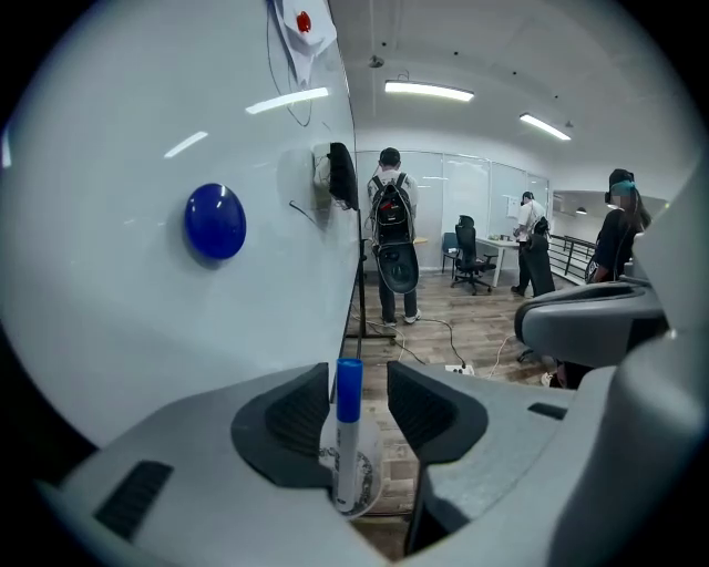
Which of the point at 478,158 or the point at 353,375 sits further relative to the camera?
the point at 478,158

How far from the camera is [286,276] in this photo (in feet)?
0.399

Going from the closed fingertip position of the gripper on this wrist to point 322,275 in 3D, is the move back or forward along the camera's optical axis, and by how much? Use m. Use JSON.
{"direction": "forward", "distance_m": 0.114}

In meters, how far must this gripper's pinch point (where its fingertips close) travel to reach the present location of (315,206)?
0.174

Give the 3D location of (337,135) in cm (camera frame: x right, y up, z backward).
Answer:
(-4.1, 34.3, -31.6)

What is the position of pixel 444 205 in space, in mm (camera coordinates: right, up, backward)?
(1657, 1421, -2716)

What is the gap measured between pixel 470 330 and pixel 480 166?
3.007 meters

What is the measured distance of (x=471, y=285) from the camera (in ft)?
8.173

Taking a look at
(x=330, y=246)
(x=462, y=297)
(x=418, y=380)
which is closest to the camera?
(x=418, y=380)

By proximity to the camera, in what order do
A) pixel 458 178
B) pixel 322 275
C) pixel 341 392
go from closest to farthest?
pixel 341 392
pixel 322 275
pixel 458 178

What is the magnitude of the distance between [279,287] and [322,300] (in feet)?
0.369

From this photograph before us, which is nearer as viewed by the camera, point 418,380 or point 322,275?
point 418,380

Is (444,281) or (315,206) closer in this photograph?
(315,206)

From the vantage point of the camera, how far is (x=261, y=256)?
9.1 centimetres

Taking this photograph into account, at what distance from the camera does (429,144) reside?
2.346 meters

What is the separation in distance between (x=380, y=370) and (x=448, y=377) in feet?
4.356

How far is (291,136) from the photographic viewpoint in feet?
0.371

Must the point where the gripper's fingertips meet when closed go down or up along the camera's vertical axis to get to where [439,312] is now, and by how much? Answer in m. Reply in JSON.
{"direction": "down", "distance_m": 0.317}

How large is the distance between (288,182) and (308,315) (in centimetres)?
12.5

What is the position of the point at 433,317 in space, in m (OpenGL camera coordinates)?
(0.916, -0.407, -1.819)

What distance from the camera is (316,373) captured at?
0.079 meters

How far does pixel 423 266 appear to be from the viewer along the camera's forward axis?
10.400 ft

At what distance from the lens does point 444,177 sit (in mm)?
2534

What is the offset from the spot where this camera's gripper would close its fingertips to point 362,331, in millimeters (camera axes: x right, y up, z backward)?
(63, -385, -1338)

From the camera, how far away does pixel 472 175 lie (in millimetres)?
2422

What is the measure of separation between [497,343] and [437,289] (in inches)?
48.62

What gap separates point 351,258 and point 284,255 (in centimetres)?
49.1
